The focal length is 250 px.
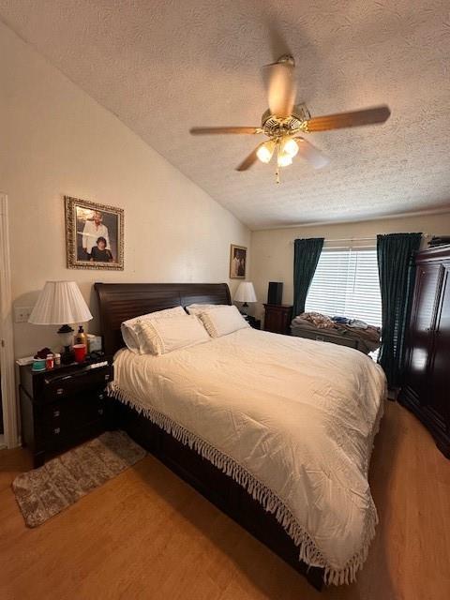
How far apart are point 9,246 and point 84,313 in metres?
0.79

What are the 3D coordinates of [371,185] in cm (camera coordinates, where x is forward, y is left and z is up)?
(274, -162, 127)

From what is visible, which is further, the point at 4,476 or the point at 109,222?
the point at 109,222

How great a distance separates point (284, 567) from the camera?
4.31 ft

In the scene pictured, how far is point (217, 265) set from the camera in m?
4.04

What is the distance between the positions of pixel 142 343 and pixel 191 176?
229 centimetres

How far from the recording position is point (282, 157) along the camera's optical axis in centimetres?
172

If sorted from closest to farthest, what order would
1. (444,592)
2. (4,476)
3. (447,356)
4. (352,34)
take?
(444,592)
(352,34)
(4,476)
(447,356)

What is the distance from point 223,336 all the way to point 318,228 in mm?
2378

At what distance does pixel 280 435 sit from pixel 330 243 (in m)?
3.32

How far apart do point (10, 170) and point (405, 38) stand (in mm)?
2806

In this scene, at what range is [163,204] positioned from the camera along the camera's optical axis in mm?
3088

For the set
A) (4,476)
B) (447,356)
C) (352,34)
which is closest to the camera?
(352,34)

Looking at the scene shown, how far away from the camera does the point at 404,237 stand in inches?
125

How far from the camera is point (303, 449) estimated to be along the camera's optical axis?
3.91 feet

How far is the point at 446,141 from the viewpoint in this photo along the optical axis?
79.8 inches

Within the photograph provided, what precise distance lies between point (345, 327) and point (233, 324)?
151 centimetres

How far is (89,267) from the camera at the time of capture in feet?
8.20

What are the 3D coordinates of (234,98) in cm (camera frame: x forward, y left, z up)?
(204, -8, 165)

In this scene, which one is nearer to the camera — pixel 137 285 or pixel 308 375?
pixel 308 375

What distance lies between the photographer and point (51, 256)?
2.22m

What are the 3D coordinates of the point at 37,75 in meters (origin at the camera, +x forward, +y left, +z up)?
(2.00, 1.52, 1.81)

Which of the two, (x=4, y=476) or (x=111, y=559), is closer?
(x=111, y=559)
